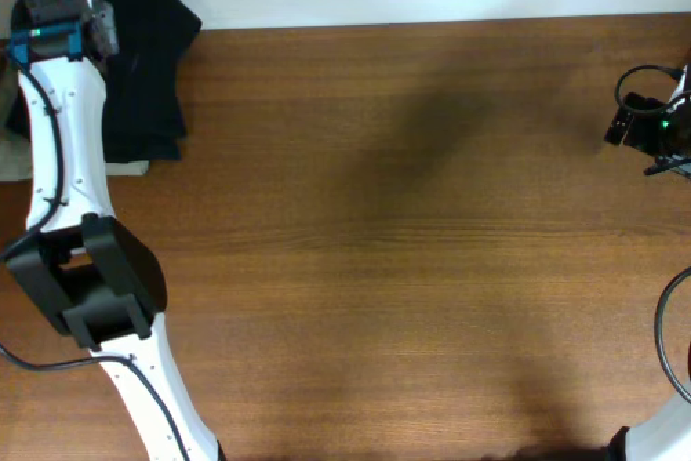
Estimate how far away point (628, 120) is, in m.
0.812
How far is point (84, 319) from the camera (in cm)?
56.6
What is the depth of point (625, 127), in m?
0.812
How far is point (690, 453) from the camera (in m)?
0.599
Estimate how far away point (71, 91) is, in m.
0.579
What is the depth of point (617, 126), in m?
0.816
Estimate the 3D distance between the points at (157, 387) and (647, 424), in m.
0.502
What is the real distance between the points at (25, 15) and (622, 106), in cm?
73.4
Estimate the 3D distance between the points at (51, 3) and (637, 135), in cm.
68.3
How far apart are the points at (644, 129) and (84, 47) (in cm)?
64.2
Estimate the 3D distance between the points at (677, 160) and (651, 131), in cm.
4.9
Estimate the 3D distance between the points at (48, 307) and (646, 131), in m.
0.689
